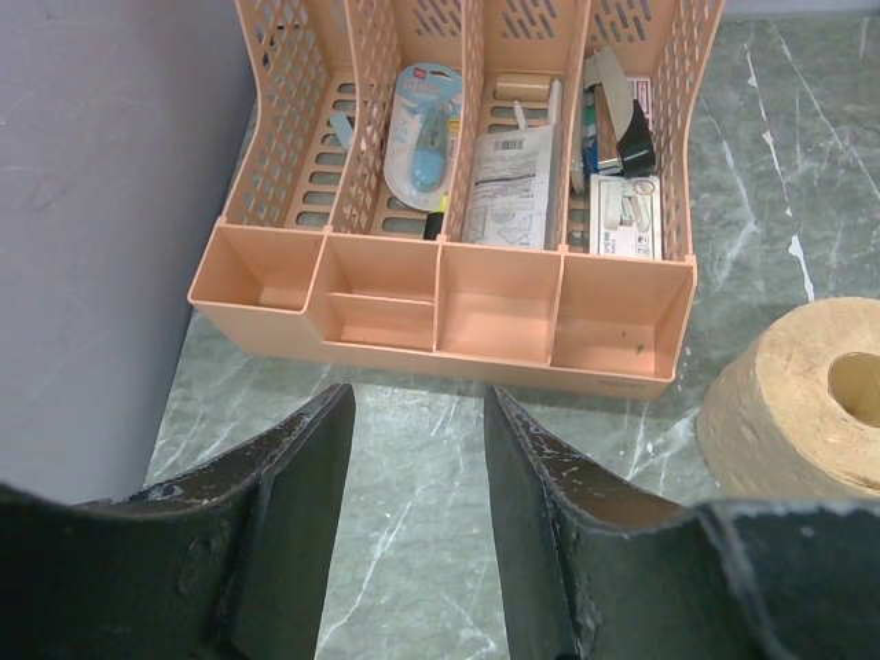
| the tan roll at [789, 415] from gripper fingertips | 22 centimetres |
